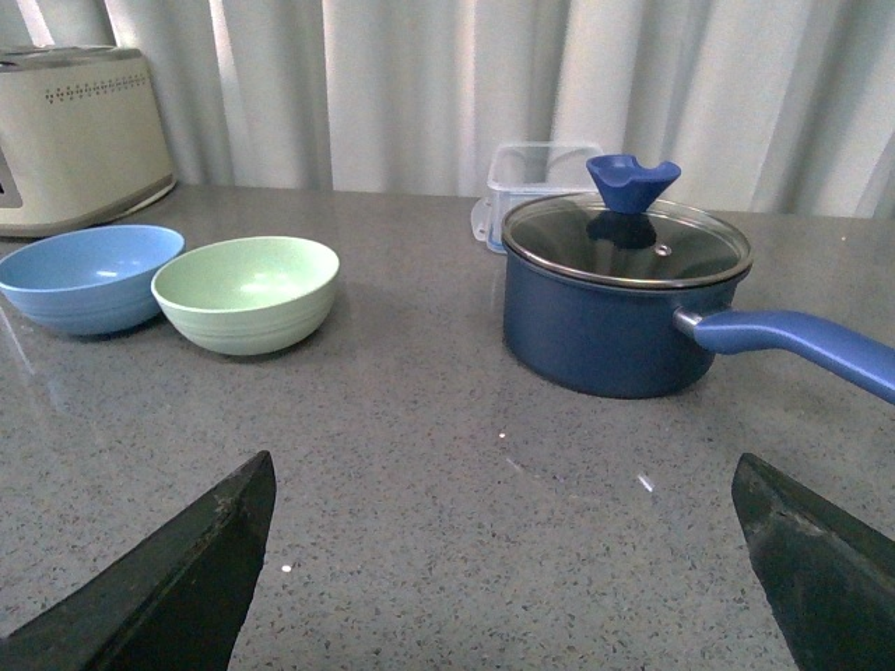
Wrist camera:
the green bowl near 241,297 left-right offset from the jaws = 186 millimetres left
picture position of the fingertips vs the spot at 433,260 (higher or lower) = lower
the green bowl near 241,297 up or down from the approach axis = down
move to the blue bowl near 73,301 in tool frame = 279 millimetres left, 104 millimetres down, 283 millimetres forward
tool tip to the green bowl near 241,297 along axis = 354 millimetres
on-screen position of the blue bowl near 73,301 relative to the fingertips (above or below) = above
